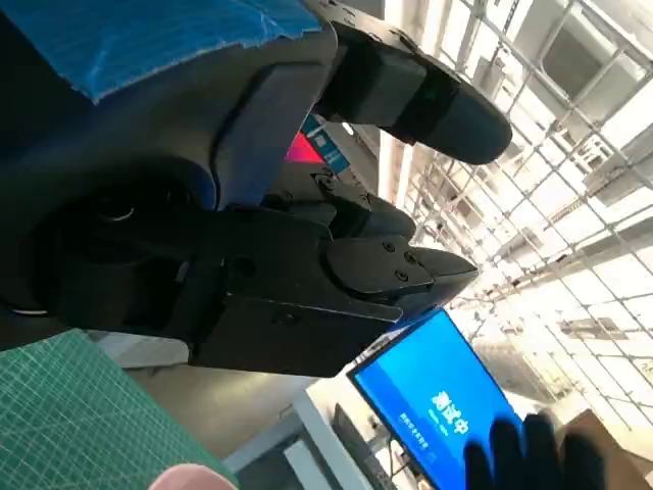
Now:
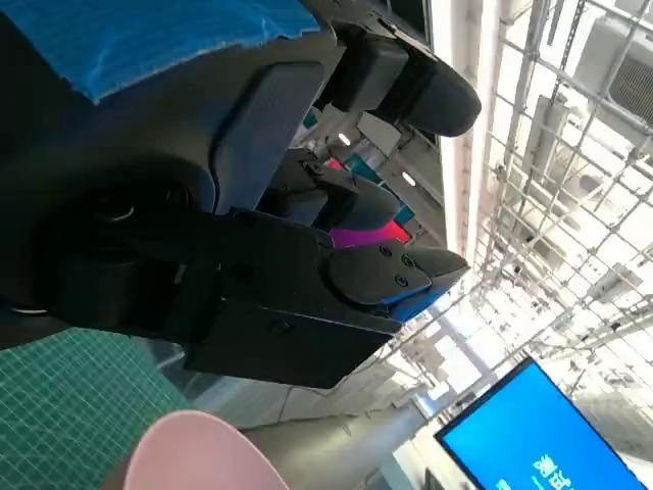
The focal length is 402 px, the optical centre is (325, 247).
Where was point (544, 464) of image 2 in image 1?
[440, 399]
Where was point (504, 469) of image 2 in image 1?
[406, 403]
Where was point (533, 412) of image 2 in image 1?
[437, 354]
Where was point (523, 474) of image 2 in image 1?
[422, 407]
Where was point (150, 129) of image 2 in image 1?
on the gripper
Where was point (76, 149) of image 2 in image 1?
on the gripper
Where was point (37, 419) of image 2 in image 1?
out of view
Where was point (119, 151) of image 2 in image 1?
on the gripper
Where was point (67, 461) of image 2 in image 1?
out of view
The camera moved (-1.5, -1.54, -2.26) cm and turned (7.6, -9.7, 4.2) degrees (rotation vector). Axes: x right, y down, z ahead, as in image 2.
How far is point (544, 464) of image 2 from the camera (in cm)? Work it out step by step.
Same point in image 1: (440, 399)
Lens distortion: small
Without the rotation = (440, 399) rotated by (-7.6, 9.7, -4.2) degrees = (543, 464)
Shift in x = 543 - 544 = -1 px, too small to triangulate
Estimated depth ≈ 101.1 cm
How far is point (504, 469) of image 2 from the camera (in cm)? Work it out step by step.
Same point in image 1: (406, 403)
Lens distortion: small
Without the rotation = (406, 403) rotated by (-7.6, 9.7, -4.2) degrees = (503, 469)
Shift in x = 503 - 504 = -1 px, too small to triangulate
Estimated depth ≈ 101.6 cm
